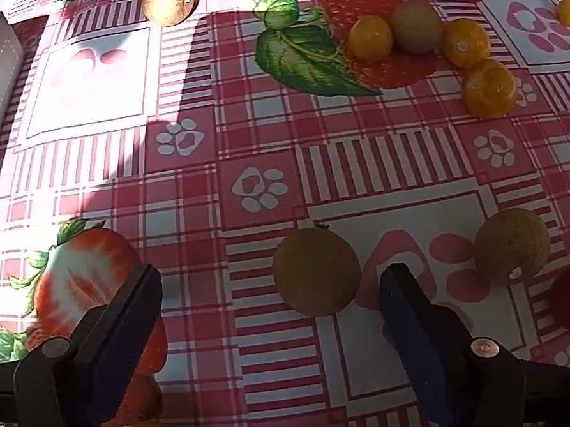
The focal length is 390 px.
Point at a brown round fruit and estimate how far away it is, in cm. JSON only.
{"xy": [316, 270], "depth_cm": 10.9}
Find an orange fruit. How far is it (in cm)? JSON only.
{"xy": [465, 39], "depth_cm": 15.1}
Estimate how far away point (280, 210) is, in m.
0.137
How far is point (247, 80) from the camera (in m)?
0.169
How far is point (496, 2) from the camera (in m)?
0.192
